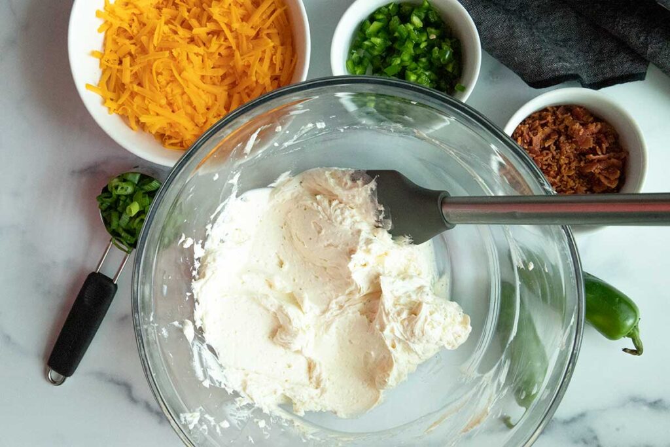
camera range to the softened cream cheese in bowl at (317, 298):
22 inches
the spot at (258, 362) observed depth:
22 inches
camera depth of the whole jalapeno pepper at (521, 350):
22 inches
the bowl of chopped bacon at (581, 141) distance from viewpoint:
23 inches
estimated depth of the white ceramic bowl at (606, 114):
23 inches
